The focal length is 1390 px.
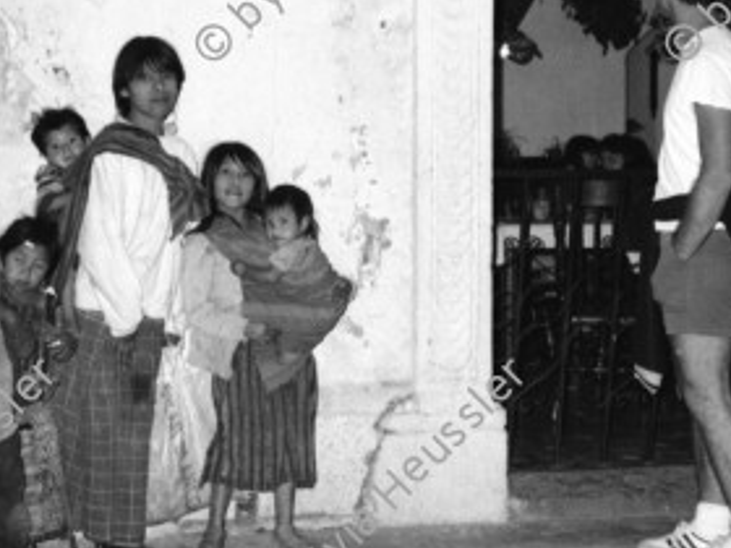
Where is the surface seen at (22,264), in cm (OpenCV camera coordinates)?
(-119, -3, 481)

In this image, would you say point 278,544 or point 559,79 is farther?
point 559,79

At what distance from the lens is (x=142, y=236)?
4.70 metres

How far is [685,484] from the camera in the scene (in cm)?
595

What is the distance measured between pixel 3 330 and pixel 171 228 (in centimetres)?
66

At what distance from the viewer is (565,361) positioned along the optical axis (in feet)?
19.9

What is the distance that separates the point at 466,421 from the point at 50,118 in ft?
6.55

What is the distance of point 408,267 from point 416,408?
1.84 ft

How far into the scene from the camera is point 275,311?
5029 millimetres

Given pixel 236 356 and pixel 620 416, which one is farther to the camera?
pixel 620 416

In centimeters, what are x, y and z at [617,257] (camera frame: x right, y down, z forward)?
(111, -8, 615)

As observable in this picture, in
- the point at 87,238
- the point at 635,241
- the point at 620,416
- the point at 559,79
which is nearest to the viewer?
the point at 87,238

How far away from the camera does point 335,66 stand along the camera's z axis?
5.42m

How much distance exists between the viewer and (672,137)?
4744 mm

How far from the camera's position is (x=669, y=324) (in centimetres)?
483

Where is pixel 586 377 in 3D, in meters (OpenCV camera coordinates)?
(1.28, 0.59, 8.10)

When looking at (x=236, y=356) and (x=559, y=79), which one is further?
(x=559, y=79)

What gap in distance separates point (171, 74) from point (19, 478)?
148cm

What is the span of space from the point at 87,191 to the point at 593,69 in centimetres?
988

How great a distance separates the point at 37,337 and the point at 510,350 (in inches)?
84.4

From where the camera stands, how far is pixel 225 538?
527cm

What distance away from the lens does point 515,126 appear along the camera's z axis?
13.7 m

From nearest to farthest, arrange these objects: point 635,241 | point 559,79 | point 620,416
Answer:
point 635,241
point 620,416
point 559,79
